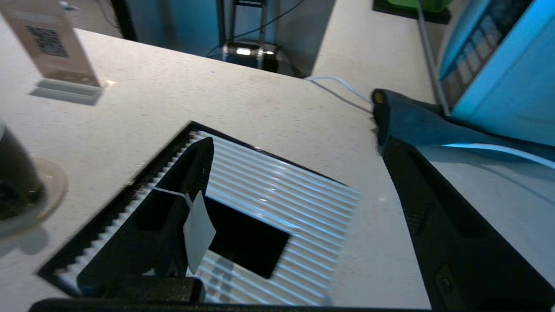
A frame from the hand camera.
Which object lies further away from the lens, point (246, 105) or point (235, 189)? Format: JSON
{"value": "point (246, 105)"}
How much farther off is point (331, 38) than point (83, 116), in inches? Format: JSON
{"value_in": 8.6}
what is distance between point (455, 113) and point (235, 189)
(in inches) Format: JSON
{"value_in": 15.7}
